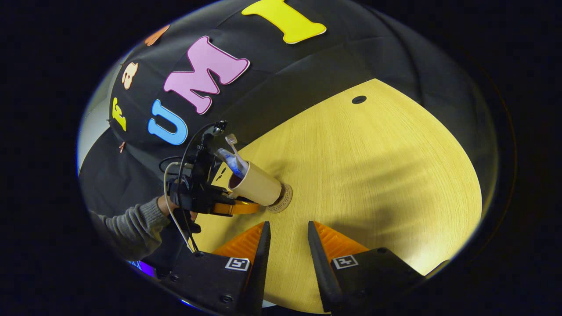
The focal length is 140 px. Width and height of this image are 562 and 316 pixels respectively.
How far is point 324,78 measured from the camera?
423 mm

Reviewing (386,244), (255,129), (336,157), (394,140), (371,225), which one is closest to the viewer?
(386,244)

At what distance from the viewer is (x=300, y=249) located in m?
0.20

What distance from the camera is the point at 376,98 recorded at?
308 mm

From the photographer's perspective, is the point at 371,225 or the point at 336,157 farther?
the point at 336,157

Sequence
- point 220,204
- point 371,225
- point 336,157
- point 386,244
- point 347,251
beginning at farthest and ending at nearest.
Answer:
point 336,157, point 220,204, point 371,225, point 386,244, point 347,251

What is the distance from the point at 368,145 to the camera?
0.810ft

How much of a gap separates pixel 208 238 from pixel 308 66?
0.83 meters

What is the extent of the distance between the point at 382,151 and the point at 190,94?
0.70 m

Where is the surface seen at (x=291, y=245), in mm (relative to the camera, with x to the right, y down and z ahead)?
(17, 173, 219)

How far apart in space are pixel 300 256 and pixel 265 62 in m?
0.61

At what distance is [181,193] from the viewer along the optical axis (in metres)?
0.21

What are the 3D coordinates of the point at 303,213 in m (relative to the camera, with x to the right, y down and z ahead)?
(0.041, 0.111, 0.256)

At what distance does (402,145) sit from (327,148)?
17.9 cm

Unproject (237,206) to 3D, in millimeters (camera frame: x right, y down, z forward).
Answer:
(-98, 108, 284)

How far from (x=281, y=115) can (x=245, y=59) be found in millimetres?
323

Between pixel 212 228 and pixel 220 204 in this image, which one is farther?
pixel 212 228

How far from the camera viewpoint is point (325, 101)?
50.2 cm

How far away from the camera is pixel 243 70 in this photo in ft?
1.30

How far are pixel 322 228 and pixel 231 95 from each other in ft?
1.92

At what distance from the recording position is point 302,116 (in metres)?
0.55

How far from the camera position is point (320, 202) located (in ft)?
0.81

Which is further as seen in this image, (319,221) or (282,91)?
(282,91)
